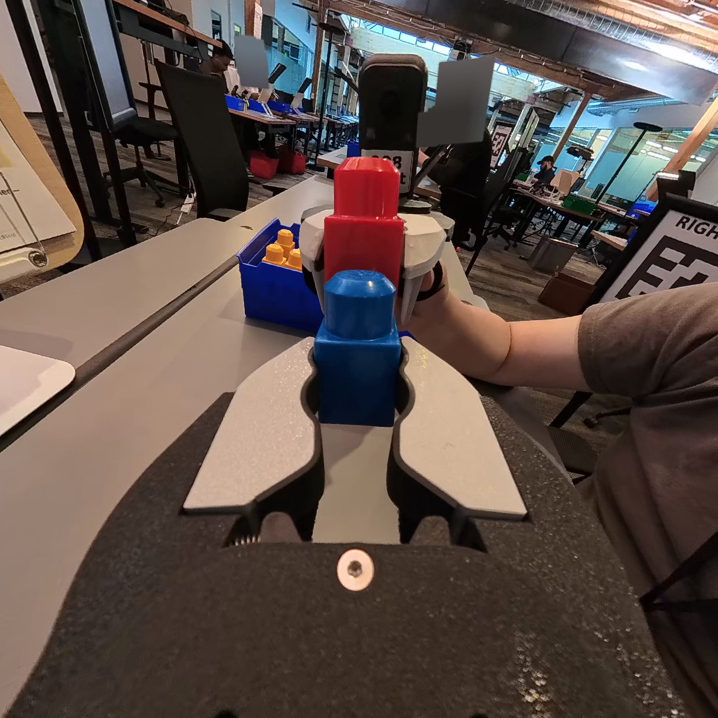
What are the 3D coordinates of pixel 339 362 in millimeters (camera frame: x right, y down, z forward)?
(-7, 1, 112)

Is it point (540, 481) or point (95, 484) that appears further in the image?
point (95, 484)

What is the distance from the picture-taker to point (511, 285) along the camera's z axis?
127.58 inches

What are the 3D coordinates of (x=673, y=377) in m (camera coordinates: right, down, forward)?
(0.343, 0.021, 0.329)

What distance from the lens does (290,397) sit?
0.092 metres

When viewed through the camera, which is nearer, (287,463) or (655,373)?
(287,463)

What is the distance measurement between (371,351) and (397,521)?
0.788 ft

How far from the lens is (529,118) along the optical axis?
453.7cm

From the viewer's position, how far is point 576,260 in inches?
188.87

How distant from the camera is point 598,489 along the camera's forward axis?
399 mm

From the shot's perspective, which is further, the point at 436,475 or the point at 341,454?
the point at 341,454

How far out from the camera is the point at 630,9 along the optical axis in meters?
3.696

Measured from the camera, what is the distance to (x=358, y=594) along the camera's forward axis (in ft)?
0.154

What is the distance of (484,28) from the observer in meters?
4.266

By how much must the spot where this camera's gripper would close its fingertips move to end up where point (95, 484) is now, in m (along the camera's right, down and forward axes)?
(-0.218, 0.112, 0.105)

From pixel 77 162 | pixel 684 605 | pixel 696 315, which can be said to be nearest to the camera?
pixel 684 605

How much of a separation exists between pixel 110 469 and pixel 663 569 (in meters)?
0.530

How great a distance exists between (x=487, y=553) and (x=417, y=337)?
0.338 m

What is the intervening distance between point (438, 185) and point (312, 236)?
7.264 feet

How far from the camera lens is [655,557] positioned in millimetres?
306

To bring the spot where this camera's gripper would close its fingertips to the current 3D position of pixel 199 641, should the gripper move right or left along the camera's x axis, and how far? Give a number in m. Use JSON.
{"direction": "left", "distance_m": 0.021}

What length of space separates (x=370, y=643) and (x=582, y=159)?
702.1 cm

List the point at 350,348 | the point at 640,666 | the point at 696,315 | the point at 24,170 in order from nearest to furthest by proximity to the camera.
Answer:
the point at 640,666, the point at 350,348, the point at 24,170, the point at 696,315

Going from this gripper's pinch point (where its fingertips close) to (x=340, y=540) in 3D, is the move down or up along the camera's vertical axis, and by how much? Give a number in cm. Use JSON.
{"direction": "down", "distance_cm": 16.6}

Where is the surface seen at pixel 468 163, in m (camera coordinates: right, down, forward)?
(0.708, -1.264, 1.949)

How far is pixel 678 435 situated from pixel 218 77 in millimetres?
1790

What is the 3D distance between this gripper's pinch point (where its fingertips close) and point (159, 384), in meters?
0.302
